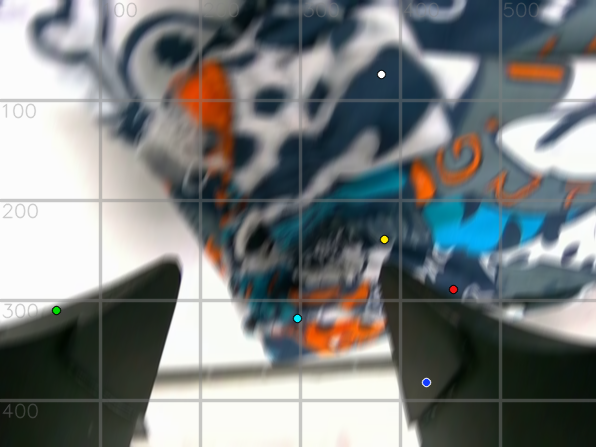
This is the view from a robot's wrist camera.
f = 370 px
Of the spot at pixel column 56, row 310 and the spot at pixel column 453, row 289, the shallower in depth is the spot at pixel column 56, row 310.
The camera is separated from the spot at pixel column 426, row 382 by ten centimetres.
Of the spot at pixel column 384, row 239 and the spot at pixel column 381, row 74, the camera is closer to the spot at pixel column 381, row 74.
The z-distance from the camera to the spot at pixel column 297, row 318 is nineteen centimetres.
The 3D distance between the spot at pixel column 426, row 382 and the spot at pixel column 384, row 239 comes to eight centimetres.
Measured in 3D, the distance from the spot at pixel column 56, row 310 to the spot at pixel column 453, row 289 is eighteen centimetres.
